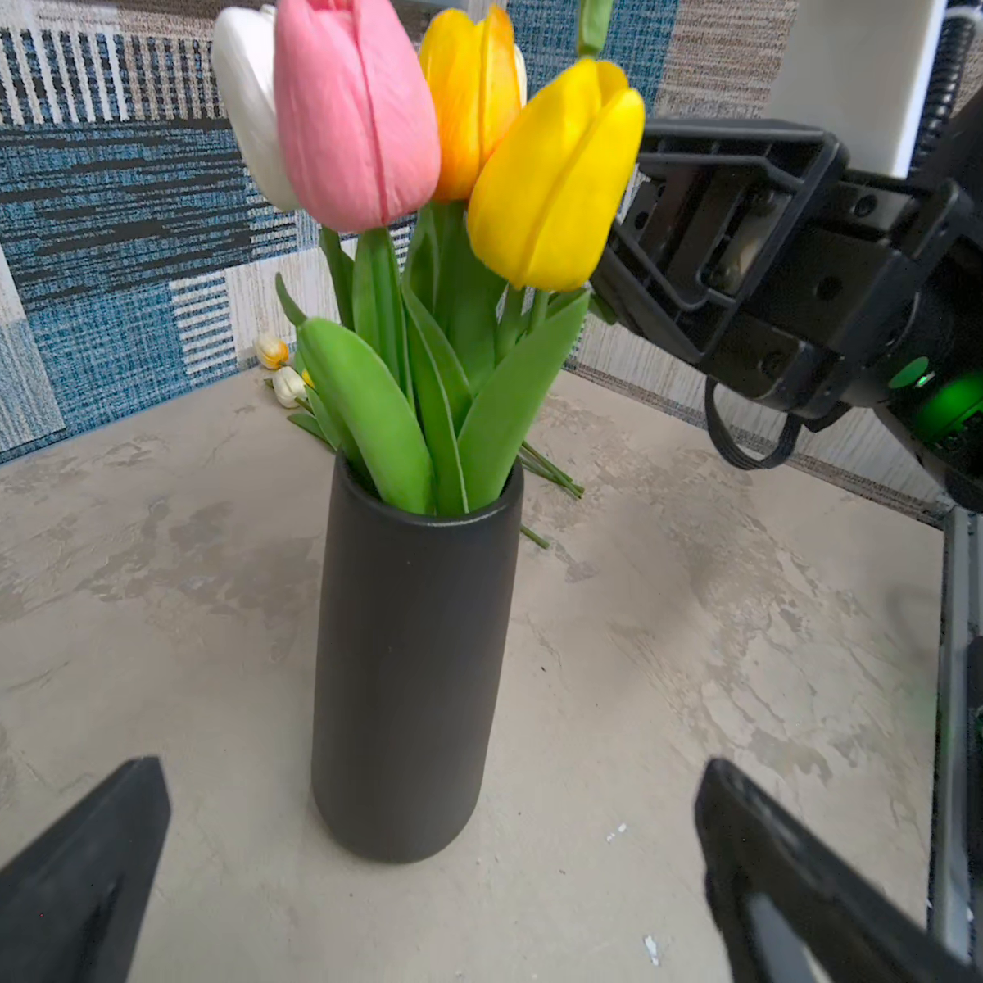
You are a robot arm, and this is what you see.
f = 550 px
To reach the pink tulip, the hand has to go left.
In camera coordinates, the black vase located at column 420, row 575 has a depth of 18.4 centimeters.
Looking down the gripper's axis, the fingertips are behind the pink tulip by 7.0 centimeters.
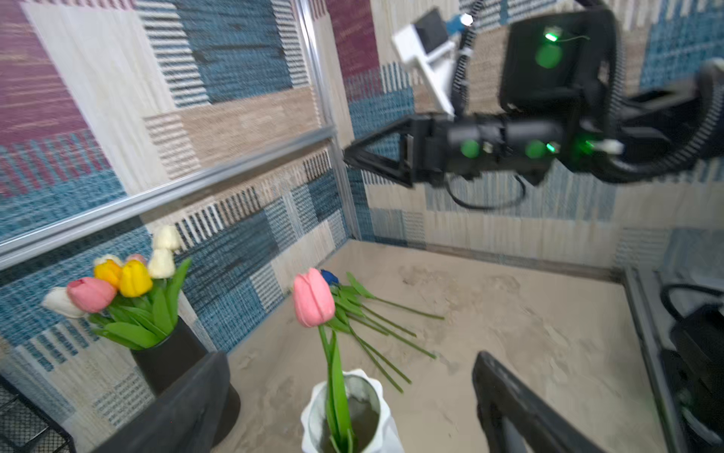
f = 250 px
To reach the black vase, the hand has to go left.
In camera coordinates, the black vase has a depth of 37.4 centimeters.
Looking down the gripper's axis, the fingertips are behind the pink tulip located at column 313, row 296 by 10.5 centimeters.
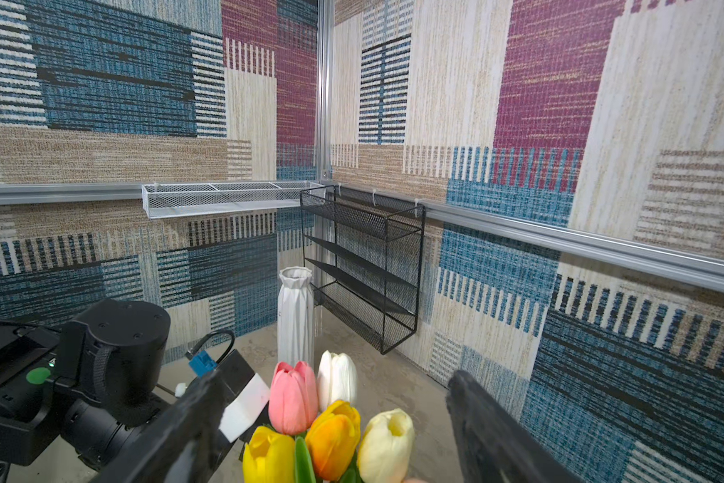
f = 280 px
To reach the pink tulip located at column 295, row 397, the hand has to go left.
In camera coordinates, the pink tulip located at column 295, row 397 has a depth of 19.4 centimeters.
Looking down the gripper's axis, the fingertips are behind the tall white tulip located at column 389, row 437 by 3.6 centimeters.
